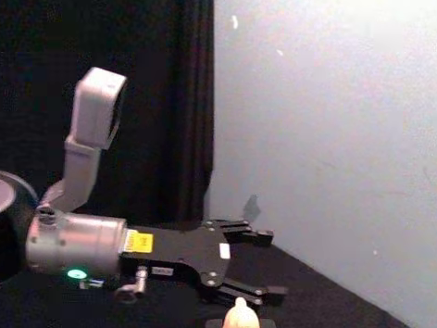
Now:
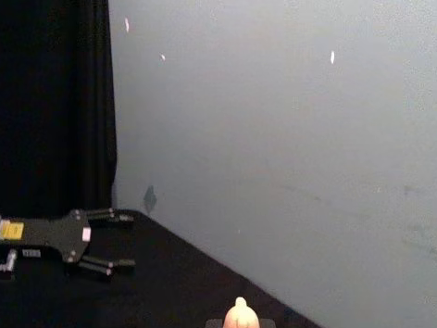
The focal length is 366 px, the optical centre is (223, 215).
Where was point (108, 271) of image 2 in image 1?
[257, 301]
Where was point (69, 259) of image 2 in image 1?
[210, 282]
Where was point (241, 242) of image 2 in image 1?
[377, 266]
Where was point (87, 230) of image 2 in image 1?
[225, 245]
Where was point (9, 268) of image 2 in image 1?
[140, 289]
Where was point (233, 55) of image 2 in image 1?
[381, 40]
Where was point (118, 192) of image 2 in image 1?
[211, 201]
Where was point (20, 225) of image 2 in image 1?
[149, 236]
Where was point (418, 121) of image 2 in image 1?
out of view
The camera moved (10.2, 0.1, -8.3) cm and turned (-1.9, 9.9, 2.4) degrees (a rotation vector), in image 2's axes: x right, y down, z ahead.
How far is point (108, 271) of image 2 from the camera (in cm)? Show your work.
Match in image 1: (257, 301)
Lens distortion: small
Corrected for the turn = (257, 301) rotated by (1.9, -9.9, -2.4) degrees = (197, 288)
Shift in x = 197 - 108 = 89 px
Pixels from centre = 197 - 223 = -26 px
Depth = (focal length * move right - pixels from centre * move ahead) / shift = (366 * 10.2 - (-26) * (-8.3)) / 89 = (3733.2 - 215.8) / 89 = 3517.4 / 89 = 39.5 cm
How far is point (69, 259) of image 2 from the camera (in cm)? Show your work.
Match in image 1: (210, 282)
Lens distortion: small
Corrected for the turn = (210, 282) rotated by (1.9, -9.9, -2.4) degrees = (149, 273)
Shift in x = 149 - 69 = 80 px
Pixels from centre = 149 - 223 = -74 px
Depth = (focal length * move right - pixels from centre * move ahead) / shift = (366 * 10.2 - (-74) * (-8.3)) / 80 = (3733.2 - 614.2) / 80 = 3119 / 80 = 39.0 cm
